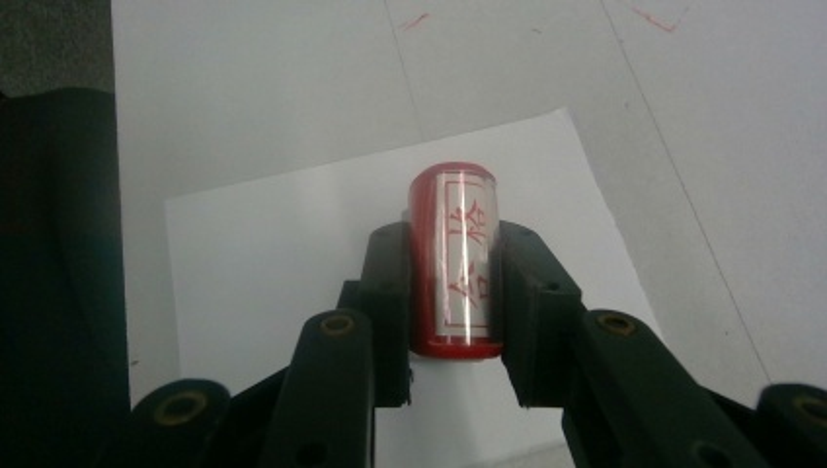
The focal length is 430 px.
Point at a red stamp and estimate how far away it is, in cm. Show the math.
Pixel: (455, 264)
Edge pixels: (451, 162), (459, 357)
Size in the image = sqrt((459 - 451)^2 + (357 - 162)^2) = 195 px
Physical size: about 4.4 cm
Distance from the camera = focal length * physical size / size in the image = 430 * 4.4 / 195 = 9.7 cm
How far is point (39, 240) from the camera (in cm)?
19.8
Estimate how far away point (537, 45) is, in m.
0.172
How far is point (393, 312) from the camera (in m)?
0.076
